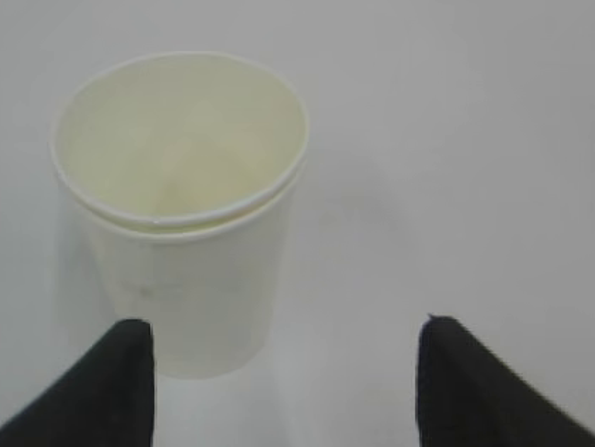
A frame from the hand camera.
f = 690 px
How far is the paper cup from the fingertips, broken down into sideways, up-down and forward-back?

1.3 in to the left; 0.1 in up; 4.7 in forward

